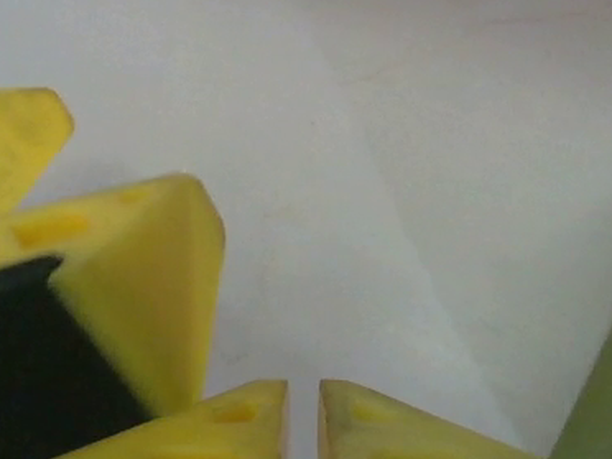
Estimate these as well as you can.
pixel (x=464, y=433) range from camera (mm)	77
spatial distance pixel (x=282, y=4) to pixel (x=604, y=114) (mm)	110
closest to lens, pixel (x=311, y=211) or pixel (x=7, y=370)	pixel (x=7, y=370)
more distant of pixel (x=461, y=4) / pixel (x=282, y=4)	pixel (x=282, y=4)
